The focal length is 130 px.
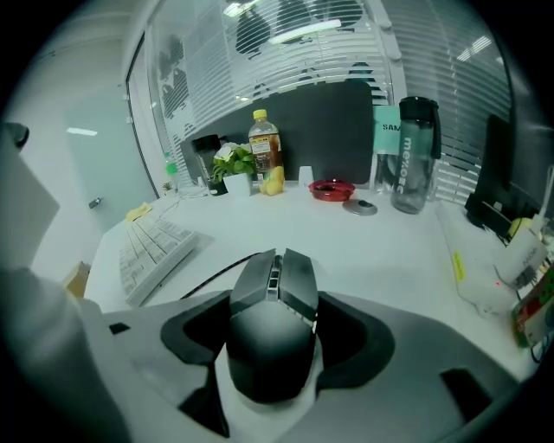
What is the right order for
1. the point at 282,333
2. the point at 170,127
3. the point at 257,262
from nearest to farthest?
the point at 282,333 < the point at 257,262 < the point at 170,127

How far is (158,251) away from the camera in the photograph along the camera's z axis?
5.45 inches

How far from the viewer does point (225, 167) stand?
301 millimetres

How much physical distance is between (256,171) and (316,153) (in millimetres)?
154

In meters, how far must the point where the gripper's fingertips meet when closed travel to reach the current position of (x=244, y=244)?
0.089

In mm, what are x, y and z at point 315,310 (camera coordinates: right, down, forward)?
(25, 56, 74)

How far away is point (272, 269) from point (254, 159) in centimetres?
27.2

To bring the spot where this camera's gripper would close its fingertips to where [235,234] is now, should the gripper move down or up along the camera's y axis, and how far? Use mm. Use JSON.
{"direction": "up", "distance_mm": 36}

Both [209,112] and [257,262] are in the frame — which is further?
[209,112]

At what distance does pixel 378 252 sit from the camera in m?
0.130

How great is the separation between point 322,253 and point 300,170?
0.844 ft

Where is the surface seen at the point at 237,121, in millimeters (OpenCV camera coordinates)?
(-122, -315, 331)

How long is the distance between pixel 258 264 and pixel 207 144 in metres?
0.395

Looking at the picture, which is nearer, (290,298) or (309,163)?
(290,298)

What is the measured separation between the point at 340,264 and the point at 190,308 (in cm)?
13.7

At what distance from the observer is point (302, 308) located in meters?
0.078

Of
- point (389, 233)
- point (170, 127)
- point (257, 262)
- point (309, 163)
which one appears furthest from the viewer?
point (170, 127)

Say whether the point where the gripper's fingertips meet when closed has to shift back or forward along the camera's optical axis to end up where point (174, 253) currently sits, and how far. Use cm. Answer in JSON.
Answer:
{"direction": "forward", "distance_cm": 3.5}

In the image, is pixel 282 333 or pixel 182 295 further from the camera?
pixel 182 295

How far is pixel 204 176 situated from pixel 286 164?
0.876 feet

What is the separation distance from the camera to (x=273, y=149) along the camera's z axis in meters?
0.267

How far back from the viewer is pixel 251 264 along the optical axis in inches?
4.42

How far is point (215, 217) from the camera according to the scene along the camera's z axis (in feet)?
0.895

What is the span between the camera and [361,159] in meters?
0.248

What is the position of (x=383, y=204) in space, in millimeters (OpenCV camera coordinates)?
(210, -39, 215)

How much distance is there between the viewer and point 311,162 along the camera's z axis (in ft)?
1.014

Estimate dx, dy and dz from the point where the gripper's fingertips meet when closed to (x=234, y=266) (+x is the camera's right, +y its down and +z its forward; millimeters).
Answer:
(-44, -3, 40)
